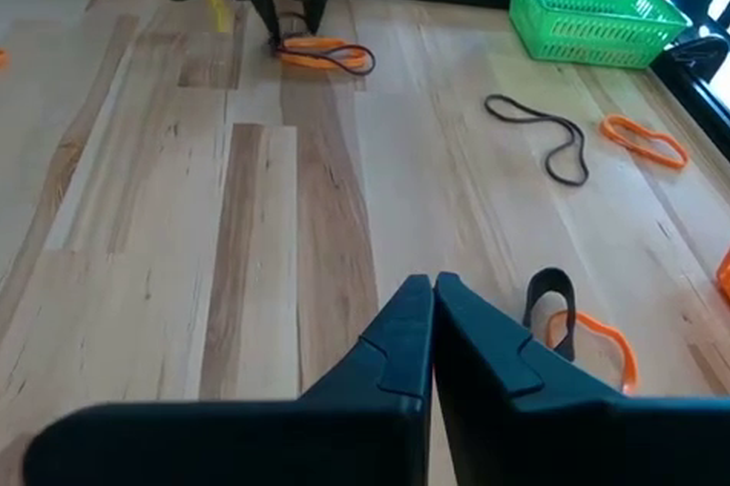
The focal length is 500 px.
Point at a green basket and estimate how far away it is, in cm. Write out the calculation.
Position in the image: (592, 17)
Opposite edges: (511, 6), (683, 29)
Apparent size = √((683 − 511)² + (29 − 6)²) = 174 px
Real size ≈ 16.1 cm
Depth = focal length × real size ÷ apparent size = 500 × 16.1 ÷ 174 = 46.3 cm
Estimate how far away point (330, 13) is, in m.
0.478
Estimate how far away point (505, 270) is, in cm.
30.1
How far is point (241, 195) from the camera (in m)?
0.305
